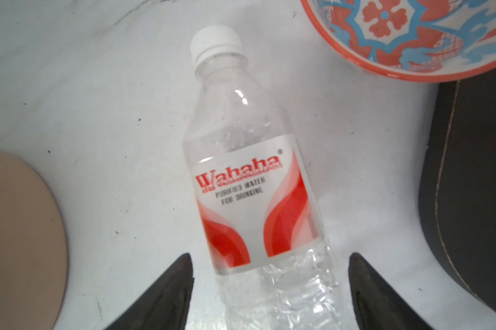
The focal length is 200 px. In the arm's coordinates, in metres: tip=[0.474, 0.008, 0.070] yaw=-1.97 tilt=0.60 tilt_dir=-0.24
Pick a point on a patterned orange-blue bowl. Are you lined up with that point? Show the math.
Patterned orange-blue bowl: pixel (428, 15)
Where the gripper would land, going straight down: (280, 233)
Gap right in the image ~ 0.099 m
Gap up in the image ~ 0.138 m
Image right, in the arm's axes = (cos(yaw), sin(yaw)) = (cos(-1.97), sin(-1.97)) = (-0.389, -0.921)
Image up, in the arm's axes = (-sin(yaw), cos(yaw)) = (0.921, -0.389)
Move = gap right * image right + gap up * image up = 0.099 * (-0.389, -0.921) + 0.138 * (0.921, -0.389) = (0.089, -0.145) m
New position = tip + move = (0.474, 0.008) + (0.089, -0.145) = (0.563, -0.137) m
Distance to move = sqrt(0.089**2 + (-0.145)**2) = 0.170 m
Lined up (within 0.02 m)? 0.170 >= 0.02, so no
